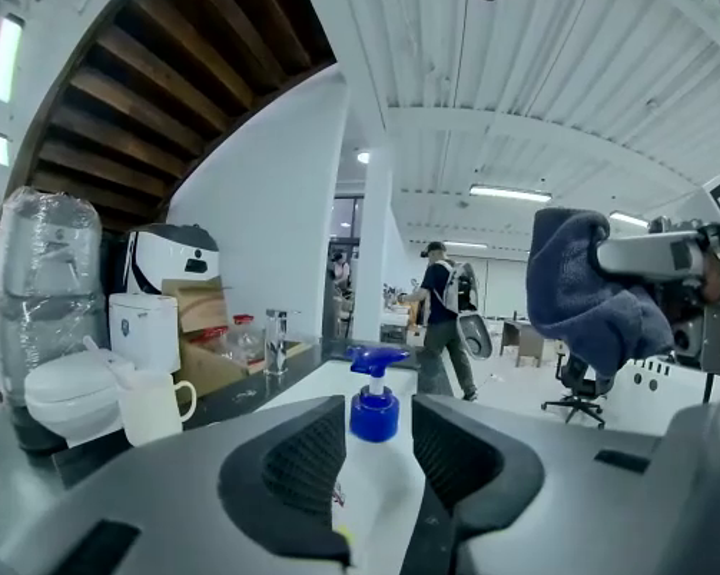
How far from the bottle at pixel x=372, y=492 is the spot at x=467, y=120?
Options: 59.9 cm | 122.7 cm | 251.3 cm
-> 251.3 cm
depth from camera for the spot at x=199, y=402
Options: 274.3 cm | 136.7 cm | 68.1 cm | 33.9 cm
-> 33.9 cm
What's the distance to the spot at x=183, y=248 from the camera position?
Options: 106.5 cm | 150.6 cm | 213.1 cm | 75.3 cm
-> 106.5 cm
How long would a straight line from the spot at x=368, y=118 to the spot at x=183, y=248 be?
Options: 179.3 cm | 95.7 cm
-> 179.3 cm
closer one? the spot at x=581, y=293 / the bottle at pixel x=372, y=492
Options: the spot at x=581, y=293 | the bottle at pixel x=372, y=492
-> the spot at x=581, y=293
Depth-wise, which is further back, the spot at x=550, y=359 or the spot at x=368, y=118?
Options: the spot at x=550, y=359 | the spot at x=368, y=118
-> the spot at x=550, y=359
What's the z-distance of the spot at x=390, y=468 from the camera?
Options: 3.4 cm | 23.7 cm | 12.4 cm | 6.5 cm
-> 23.7 cm
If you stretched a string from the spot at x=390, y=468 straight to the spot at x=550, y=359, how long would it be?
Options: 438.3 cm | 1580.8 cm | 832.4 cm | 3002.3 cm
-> 438.3 cm
